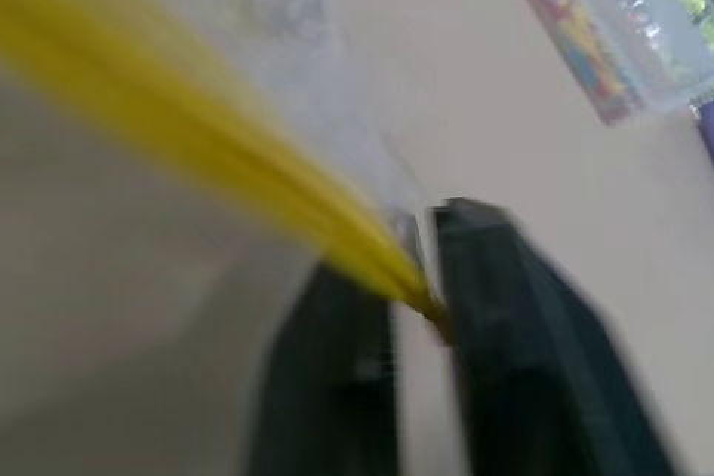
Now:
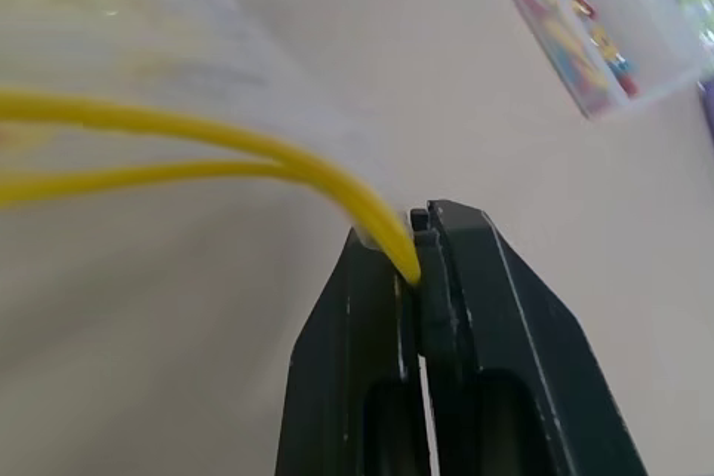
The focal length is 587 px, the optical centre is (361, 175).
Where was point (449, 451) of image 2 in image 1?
on the gripper
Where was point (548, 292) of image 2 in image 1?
on the gripper
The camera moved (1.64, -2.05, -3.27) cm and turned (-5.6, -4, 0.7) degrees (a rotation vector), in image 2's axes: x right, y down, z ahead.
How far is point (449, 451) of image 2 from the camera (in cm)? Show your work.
Same point in image 1: it moves with the camera, so can't triangulate
Estimated depth ≈ 6.4 cm
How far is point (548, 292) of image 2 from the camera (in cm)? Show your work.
Same point in image 1: it moves with the camera, so can't triangulate
Estimated depth ≈ 6.9 cm
